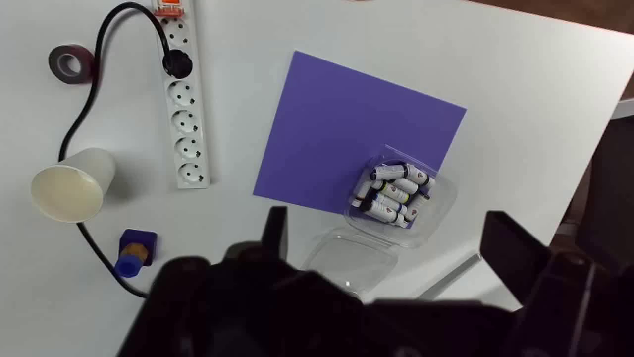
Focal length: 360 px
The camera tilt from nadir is 27 deg.
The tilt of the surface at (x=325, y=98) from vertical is 90 deg.
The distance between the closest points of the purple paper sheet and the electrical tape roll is 0.264 metres.
